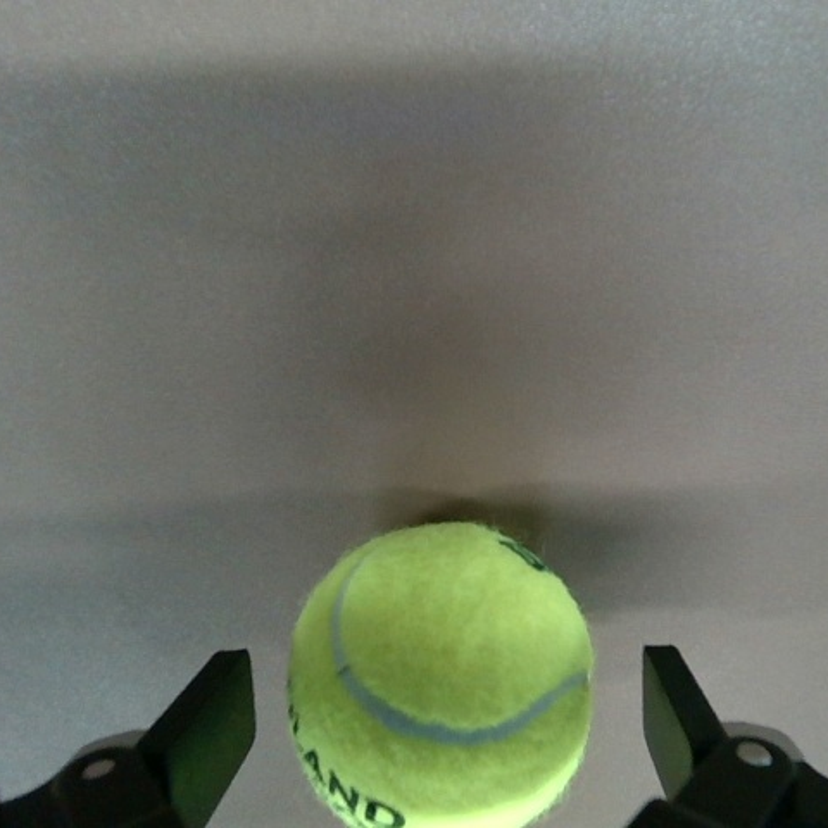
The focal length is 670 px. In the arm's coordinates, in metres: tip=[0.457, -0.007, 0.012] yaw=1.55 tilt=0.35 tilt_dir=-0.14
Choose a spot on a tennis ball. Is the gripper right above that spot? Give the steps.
Tennis ball: at (440, 664)
Where the gripper would land: (454, 605)
Gap right in the image ~ 0.002 m
Gap up in the image ~ 0.031 m (measured in the arm's xy plane; from this camera angle, the point appears below the landing spot)
Image right, in the arm's axes = (cos(yaw), sin(yaw)) = (cos(1.55), sin(1.55)) = (0.021, 1.000)
Image up, in the arm's axes = (-sin(yaw), cos(yaw)) = (-1.000, 0.021)
Move = gap right * image right + gap up * image up = 0.002 * (0.021, 1.000) + 0.031 * (-1.000, 0.021) = (-0.031, 0.003) m
New position = tip + move = (0.457, -0.007) + (-0.031, 0.003) = (0.426, -0.004) m
Length of the move = sqrt((-0.031)**2 + 0.003**2) = 0.031 m
Lined up (within 0.02 m)? 0.031 >= 0.02, so no
